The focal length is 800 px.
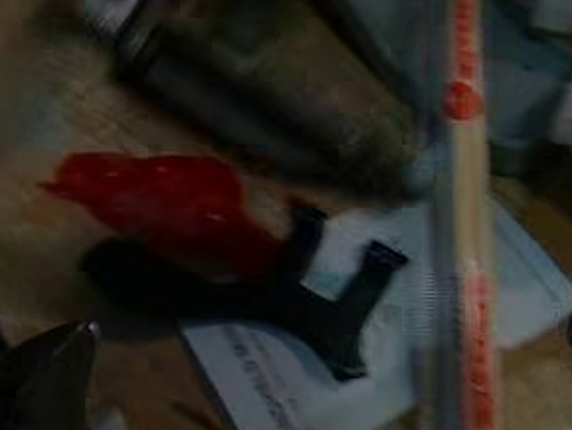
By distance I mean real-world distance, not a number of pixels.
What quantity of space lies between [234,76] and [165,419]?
88mm

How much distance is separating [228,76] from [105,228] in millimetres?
54

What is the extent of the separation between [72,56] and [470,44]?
122 millimetres

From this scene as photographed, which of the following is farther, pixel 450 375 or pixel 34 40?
pixel 34 40

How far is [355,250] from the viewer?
0.215 m

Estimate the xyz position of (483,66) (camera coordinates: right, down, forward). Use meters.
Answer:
(0.058, -0.044, 0.239)

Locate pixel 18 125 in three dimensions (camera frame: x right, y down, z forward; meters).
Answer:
(-0.080, -0.027, 0.241)

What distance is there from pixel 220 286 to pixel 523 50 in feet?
0.374

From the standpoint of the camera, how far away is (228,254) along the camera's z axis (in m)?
0.213

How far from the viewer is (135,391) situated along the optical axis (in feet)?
0.657

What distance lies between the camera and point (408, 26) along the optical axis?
24.0cm

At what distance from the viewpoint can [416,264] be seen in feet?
0.697

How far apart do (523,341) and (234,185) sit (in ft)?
0.285

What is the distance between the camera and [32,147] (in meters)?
0.237

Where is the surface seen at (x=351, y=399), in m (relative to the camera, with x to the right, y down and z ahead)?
(0.016, 0.045, 0.195)

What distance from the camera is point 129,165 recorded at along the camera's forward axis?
226 mm

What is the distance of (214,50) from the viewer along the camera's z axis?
21.0cm

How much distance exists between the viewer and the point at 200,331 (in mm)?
206

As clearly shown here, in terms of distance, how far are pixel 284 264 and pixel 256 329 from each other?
1.9cm

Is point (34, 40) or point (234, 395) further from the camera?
point (34, 40)
